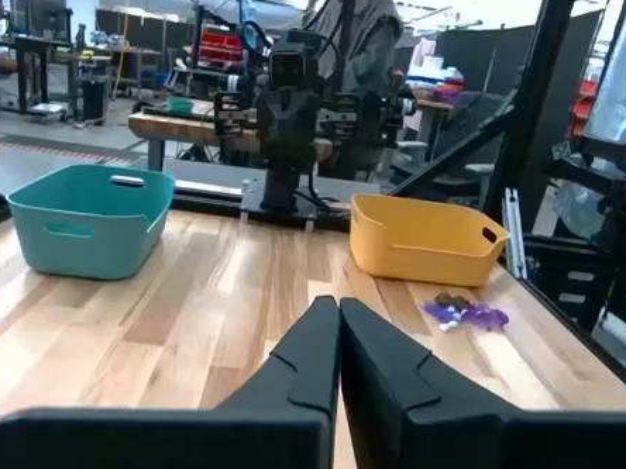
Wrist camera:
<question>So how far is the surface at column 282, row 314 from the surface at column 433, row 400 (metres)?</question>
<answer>Straight line: 0.438 m.</answer>
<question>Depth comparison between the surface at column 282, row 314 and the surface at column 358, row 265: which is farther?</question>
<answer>the surface at column 358, row 265</answer>
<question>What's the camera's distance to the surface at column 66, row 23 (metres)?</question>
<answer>That's 4.862 m.</answer>
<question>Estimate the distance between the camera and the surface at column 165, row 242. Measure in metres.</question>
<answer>It's roughly 0.622 m from the lens.</answer>
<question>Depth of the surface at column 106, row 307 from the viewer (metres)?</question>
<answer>Close to 0.448 m.</answer>
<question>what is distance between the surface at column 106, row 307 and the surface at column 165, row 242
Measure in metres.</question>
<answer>Close to 0.185 m.</answer>
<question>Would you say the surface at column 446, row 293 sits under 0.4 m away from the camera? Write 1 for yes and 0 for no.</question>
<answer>0</answer>
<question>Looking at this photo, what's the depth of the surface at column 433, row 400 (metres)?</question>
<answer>Approximately 0.060 m.</answer>
